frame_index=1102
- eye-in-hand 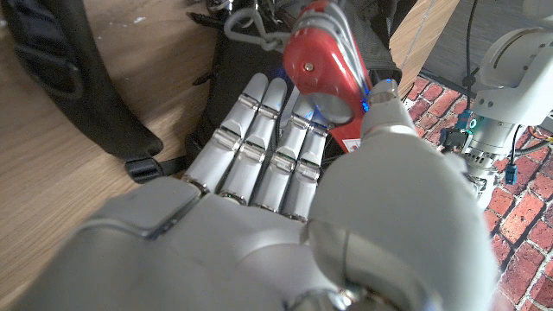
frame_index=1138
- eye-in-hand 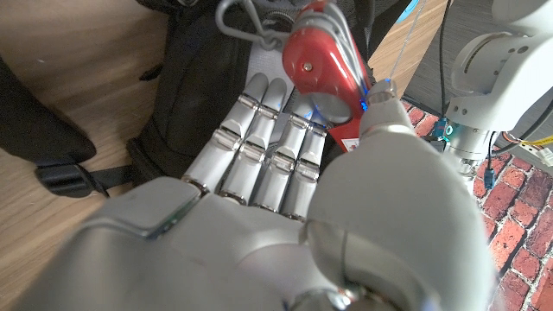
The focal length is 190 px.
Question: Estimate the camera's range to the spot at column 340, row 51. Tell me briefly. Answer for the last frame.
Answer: About 9.5 cm from the camera.

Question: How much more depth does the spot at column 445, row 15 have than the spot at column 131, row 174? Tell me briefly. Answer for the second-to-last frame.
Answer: The gap is 38.6 cm.

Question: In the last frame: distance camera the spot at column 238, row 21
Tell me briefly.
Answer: 13.6 cm from the camera.

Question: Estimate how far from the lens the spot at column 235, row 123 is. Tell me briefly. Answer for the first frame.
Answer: It's 10.7 cm away.

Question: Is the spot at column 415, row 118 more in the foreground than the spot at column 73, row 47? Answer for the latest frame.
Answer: nope

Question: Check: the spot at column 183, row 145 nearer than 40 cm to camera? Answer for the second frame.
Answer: yep

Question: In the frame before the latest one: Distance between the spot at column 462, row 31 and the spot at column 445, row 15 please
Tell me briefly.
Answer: Estimated: 136.4 cm.

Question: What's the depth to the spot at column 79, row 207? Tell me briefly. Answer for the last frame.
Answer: Approximately 23.0 cm.

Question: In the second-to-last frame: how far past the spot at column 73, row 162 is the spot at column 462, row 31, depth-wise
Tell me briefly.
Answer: 130.0 cm, approximately.

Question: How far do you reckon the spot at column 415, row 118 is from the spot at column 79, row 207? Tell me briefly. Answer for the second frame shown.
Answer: It comes to 121.2 cm.

